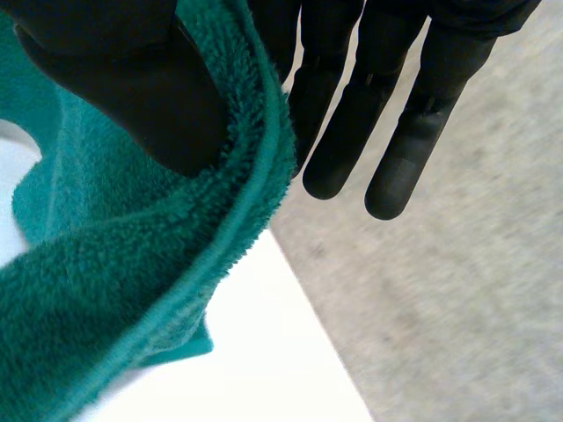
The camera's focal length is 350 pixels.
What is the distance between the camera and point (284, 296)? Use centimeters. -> 63.2 cm.
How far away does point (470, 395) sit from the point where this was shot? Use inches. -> 22.8 in.
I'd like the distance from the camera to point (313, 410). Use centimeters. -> 52.0 cm.
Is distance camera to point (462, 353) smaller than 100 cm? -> Yes.
